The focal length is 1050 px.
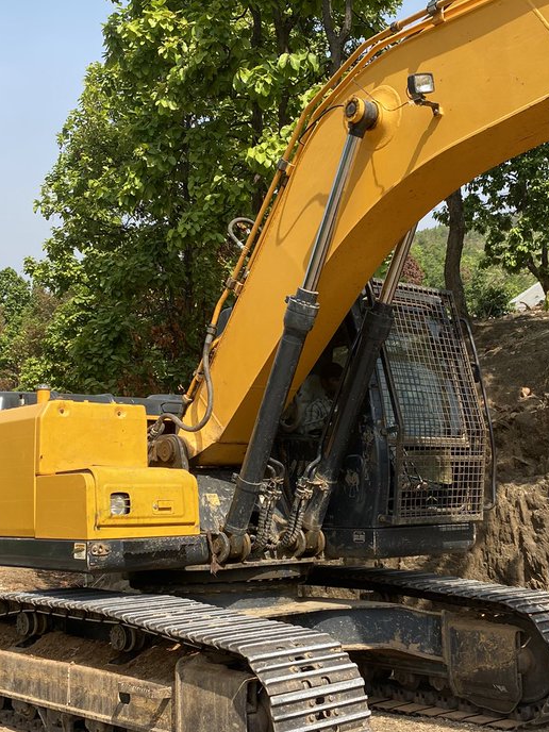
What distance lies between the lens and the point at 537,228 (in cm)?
2086

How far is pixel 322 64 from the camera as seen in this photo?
49.1ft

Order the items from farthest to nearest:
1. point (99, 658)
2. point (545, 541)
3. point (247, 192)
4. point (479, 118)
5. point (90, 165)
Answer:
point (90, 165) → point (247, 192) → point (545, 541) → point (99, 658) → point (479, 118)

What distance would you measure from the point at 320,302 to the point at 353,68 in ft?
4.65

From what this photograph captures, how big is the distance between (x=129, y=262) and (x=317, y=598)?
9.53m

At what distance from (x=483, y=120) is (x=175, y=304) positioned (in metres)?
12.8

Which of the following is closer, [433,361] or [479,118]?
[479,118]

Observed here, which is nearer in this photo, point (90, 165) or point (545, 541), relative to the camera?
point (545, 541)

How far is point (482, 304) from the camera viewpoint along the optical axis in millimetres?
28350

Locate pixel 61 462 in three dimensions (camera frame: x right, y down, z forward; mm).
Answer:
(-1377, 624, 6746)

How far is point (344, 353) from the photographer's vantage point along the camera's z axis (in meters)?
7.30

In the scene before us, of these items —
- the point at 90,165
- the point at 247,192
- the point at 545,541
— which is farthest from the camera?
the point at 90,165

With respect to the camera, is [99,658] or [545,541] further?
[545,541]

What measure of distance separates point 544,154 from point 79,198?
8613mm

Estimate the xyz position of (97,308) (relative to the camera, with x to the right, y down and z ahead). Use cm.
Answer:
(-291, -94, 1732)

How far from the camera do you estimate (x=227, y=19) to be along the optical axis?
1388cm

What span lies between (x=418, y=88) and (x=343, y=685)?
128 inches

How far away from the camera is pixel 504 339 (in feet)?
44.3

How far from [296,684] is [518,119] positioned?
3.15 meters

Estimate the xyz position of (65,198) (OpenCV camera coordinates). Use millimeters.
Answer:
(-4026, -3215, 20475)

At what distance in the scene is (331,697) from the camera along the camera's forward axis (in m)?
5.41

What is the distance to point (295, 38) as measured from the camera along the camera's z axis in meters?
15.2

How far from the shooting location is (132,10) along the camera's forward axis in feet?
49.3
